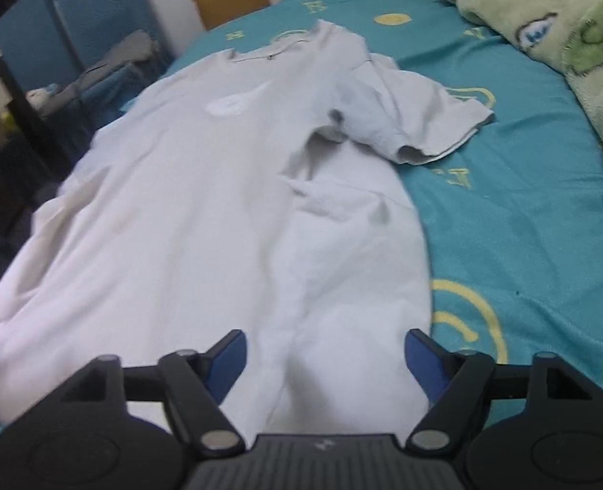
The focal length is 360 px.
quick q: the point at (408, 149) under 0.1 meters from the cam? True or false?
false
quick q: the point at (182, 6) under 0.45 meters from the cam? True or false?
false
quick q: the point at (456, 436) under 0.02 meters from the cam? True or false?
false
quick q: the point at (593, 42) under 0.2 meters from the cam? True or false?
false
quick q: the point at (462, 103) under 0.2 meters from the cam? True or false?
false
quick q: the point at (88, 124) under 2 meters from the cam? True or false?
true
